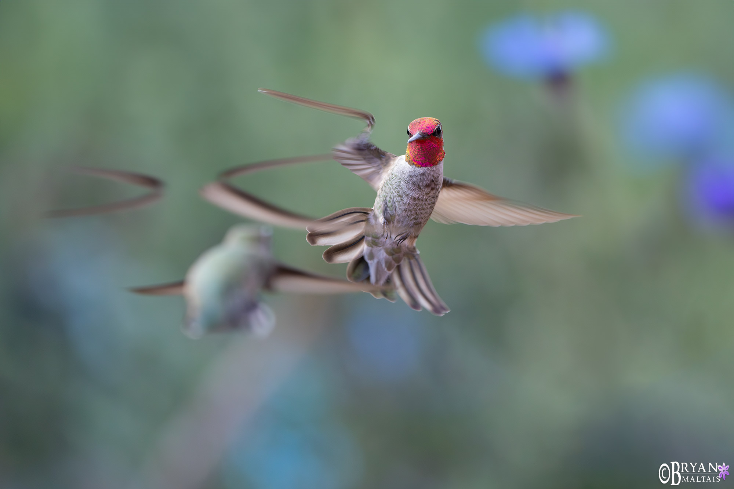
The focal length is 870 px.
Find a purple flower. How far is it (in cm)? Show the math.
Location: (543, 45)
Edge pixels: (481, 49), (606, 39)
Size in the image = sqrt((606 - 481)^2 + (49 - 39)^2) = 125 px
Physical size: about 4.3 cm
Depth = focal length * physical size / size in the image = 870 * 4.3 / 125 = 29.9 cm
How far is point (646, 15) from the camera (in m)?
0.291
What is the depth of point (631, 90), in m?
0.307
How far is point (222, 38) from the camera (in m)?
0.285
